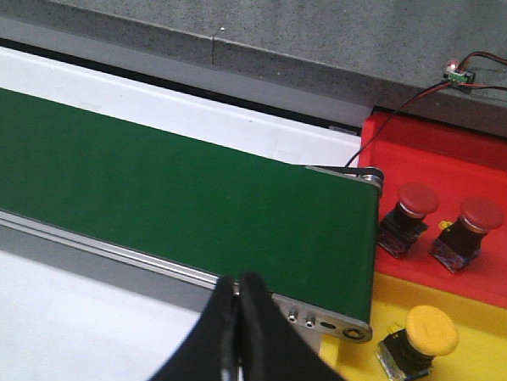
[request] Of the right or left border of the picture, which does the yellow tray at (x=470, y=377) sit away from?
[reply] left
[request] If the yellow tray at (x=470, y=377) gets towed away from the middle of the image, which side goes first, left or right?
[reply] right
